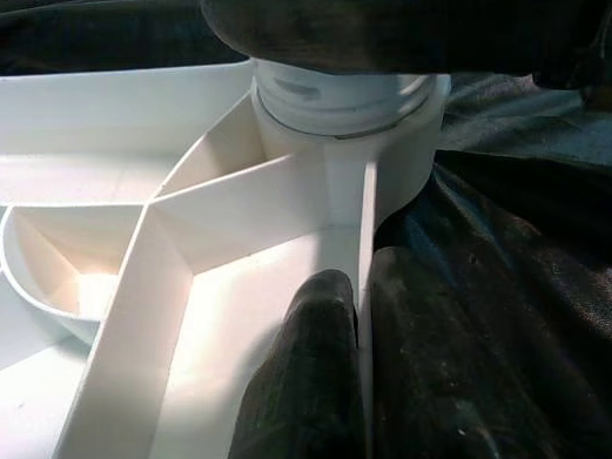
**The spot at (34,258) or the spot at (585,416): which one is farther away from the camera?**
the spot at (34,258)

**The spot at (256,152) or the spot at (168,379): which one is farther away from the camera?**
the spot at (256,152)

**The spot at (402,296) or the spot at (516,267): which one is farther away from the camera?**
the spot at (516,267)

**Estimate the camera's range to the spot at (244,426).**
6.4 centimeters

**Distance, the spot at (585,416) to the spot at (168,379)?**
9.5 centimeters

